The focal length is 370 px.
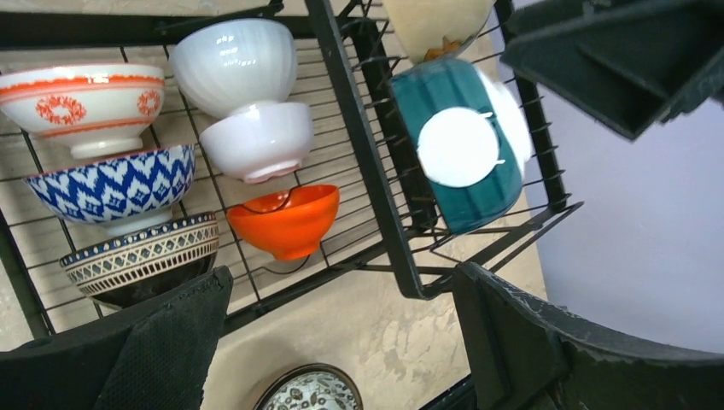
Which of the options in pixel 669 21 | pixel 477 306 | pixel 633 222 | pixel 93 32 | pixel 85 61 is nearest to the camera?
pixel 477 306

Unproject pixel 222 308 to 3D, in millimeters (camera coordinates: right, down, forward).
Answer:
(-54, 37, 136)

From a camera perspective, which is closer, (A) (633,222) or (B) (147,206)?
(B) (147,206)

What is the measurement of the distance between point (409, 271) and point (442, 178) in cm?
6.0

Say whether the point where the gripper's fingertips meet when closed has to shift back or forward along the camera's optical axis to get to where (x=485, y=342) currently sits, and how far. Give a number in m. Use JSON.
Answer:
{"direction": "back", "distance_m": 0.027}

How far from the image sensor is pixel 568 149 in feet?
2.220

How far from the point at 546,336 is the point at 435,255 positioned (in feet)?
1.615

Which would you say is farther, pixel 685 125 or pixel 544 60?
pixel 685 125

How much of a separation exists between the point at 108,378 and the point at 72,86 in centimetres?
24.7

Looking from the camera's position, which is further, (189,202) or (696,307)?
(696,307)

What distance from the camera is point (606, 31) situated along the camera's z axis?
172mm

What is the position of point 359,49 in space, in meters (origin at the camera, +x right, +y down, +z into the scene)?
(-0.011, -0.206, 0.476)

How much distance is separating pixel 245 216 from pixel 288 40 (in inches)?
6.49

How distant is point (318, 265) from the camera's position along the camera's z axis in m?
0.451

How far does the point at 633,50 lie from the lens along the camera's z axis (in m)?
0.171

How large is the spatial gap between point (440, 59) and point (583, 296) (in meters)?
0.680

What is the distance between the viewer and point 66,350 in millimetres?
66

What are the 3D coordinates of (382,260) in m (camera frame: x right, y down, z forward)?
(0.021, 0.072, 0.506)

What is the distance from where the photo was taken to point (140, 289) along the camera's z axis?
257mm

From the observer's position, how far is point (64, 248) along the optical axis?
12.40 inches

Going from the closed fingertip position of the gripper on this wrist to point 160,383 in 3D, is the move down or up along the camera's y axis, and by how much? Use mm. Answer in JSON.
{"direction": "down", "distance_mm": 21}

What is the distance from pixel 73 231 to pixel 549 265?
0.772 m

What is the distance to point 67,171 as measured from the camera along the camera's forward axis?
0.233 meters

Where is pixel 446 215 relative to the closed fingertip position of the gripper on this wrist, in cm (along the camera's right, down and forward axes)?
(5.2, -2.1, 5.7)

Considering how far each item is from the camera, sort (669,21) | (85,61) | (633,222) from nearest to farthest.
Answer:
(669,21) → (85,61) → (633,222)

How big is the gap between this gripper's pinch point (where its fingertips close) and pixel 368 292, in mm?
352

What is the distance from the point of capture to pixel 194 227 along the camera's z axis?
275 mm
